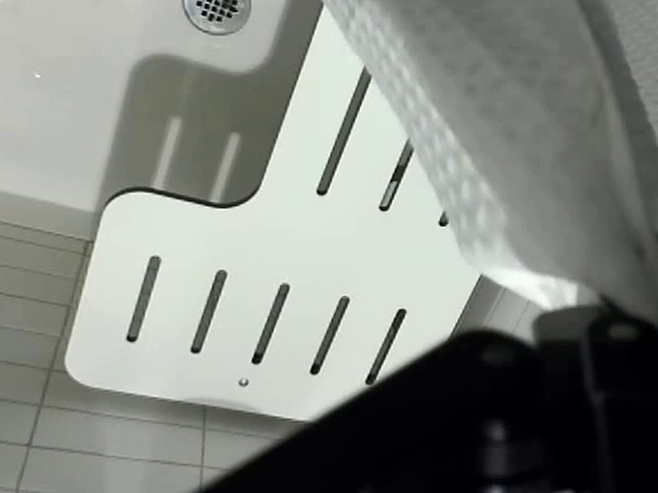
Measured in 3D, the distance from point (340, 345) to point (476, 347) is 1.23 m.
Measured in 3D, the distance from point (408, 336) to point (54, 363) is 0.53 m.
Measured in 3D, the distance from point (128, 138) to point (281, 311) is 0.56 m.
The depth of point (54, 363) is 1.41 m.
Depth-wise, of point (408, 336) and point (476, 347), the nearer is point (476, 347).
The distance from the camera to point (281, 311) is 1.30 m.
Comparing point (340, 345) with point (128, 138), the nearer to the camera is point (340, 345).
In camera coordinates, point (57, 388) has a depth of 1.38 m.
